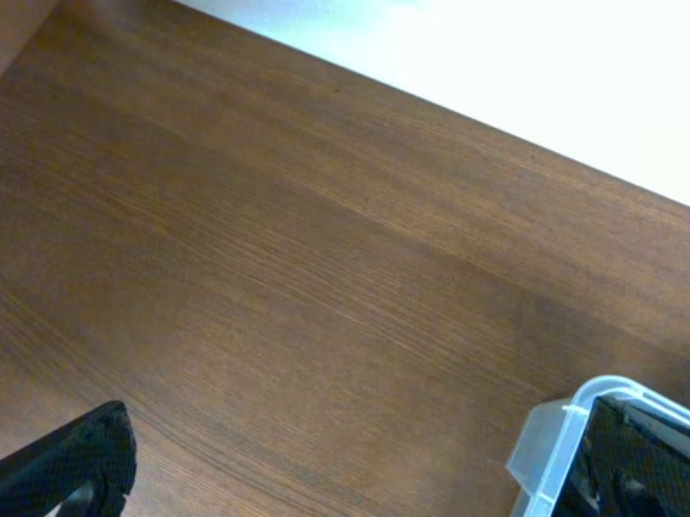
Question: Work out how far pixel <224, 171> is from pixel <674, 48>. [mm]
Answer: 398

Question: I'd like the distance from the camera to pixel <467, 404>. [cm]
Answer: 41.5

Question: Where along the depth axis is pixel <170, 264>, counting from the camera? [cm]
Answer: 46.3

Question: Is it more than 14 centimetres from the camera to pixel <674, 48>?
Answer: yes

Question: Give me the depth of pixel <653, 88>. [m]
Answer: 0.355

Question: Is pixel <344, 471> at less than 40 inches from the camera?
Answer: yes

